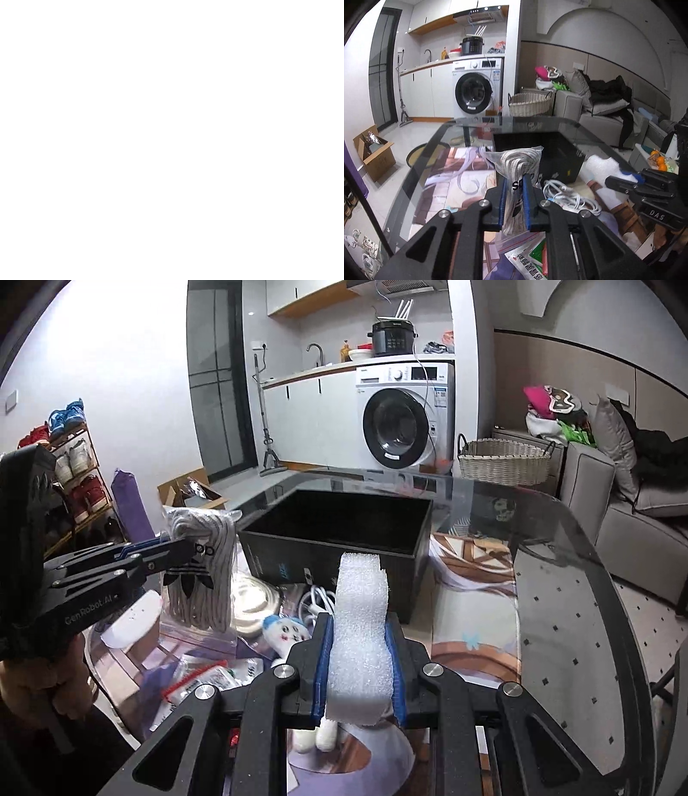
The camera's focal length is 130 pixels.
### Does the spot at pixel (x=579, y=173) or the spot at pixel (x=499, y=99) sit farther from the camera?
spot at pixel (x=499, y=99)

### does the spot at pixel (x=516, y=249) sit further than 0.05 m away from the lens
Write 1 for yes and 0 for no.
1

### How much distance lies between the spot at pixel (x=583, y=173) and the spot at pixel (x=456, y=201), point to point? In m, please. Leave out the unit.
0.295

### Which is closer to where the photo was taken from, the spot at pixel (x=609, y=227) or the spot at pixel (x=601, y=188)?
spot at pixel (x=609, y=227)

